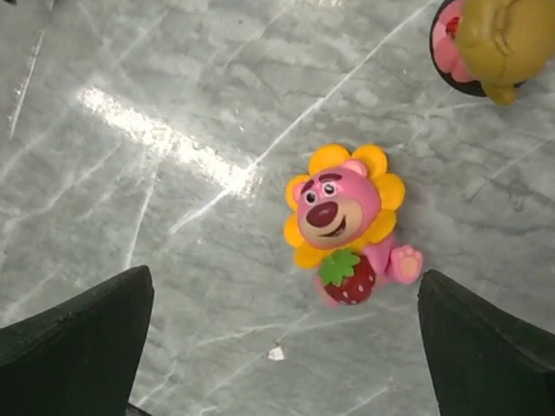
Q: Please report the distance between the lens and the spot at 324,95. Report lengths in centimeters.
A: 22.2
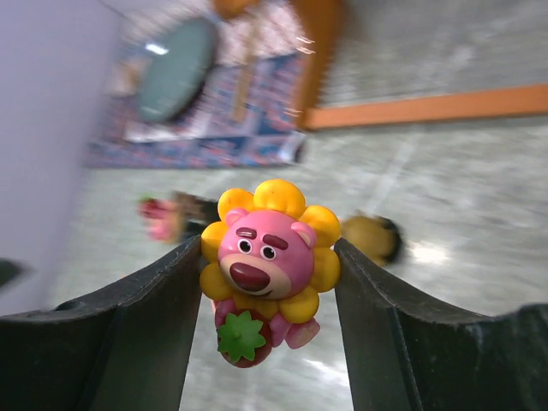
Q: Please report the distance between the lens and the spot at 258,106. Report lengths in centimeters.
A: 45.5
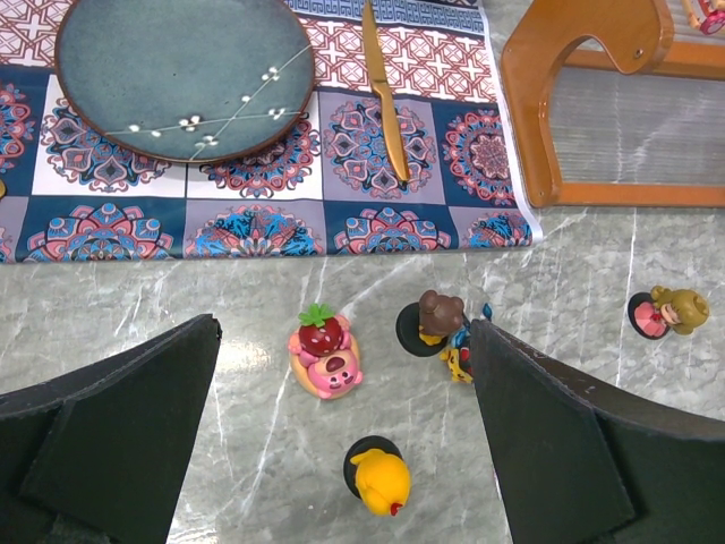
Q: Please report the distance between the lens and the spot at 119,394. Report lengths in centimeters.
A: 8.8
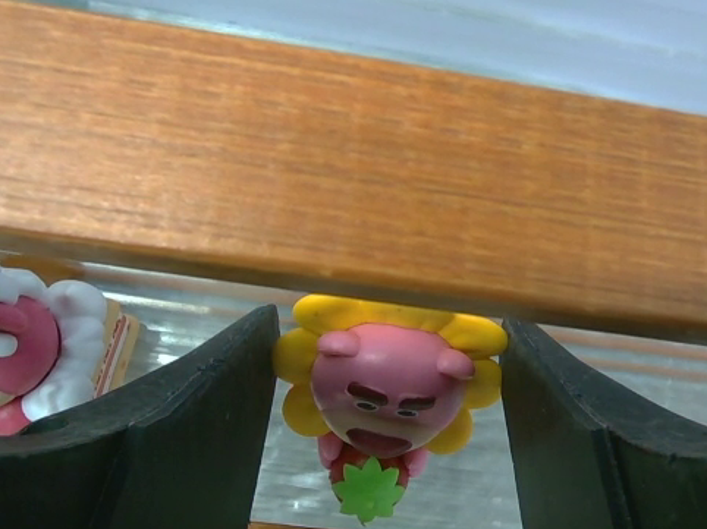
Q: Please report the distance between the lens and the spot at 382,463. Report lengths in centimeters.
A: 12.8
